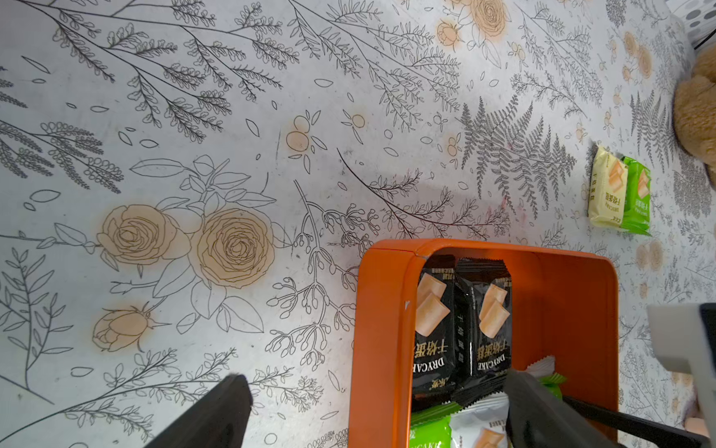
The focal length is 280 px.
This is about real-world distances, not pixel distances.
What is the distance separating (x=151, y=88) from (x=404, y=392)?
178 millimetres

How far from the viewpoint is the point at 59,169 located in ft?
0.41

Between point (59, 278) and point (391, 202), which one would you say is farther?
point (391, 202)

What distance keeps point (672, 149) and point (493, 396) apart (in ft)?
1.51

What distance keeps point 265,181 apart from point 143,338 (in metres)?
0.09

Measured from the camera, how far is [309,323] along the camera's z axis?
16.3 centimetres

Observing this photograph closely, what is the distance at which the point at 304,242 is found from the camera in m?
0.16

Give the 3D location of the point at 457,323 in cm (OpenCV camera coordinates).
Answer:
(6.3, 5.9, 17.2)

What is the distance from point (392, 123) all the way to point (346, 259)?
92mm

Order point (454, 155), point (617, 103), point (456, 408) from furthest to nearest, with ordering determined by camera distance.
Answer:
point (617, 103) → point (454, 155) → point (456, 408)

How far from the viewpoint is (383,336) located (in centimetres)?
13.9

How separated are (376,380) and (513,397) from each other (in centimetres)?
7.2

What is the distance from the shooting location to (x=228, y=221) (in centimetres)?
14.8

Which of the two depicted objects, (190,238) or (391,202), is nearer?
(190,238)

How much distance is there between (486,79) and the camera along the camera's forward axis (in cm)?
22.9

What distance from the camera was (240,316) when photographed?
0.15m

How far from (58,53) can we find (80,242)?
7.6 centimetres

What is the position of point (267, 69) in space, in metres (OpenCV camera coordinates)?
(-0.051, -0.081, 0.159)

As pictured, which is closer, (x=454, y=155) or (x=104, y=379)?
(x=104, y=379)

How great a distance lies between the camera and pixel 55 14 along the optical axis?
0.12 metres

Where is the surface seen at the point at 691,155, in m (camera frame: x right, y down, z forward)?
(0.511, -0.099, 0.402)

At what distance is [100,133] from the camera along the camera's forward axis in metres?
0.13

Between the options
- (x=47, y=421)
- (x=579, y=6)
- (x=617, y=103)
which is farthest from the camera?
(x=617, y=103)
